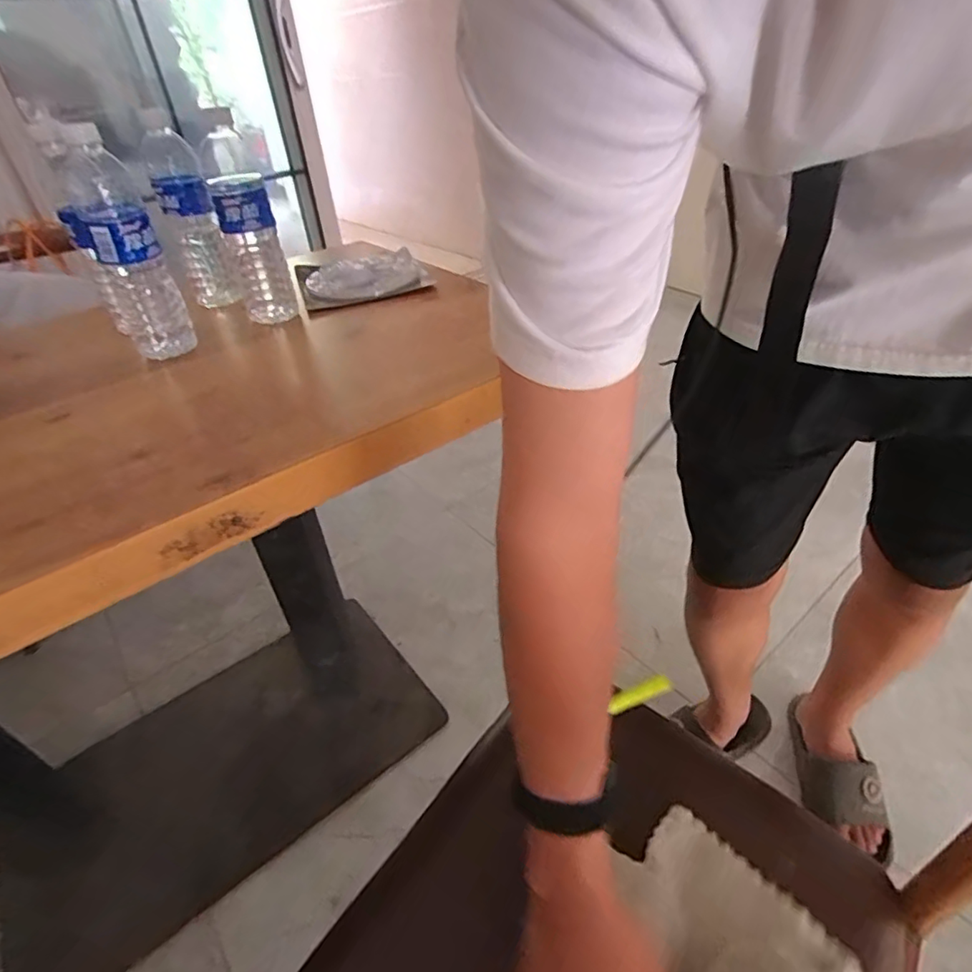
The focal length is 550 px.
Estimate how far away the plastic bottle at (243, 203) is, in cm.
61.8
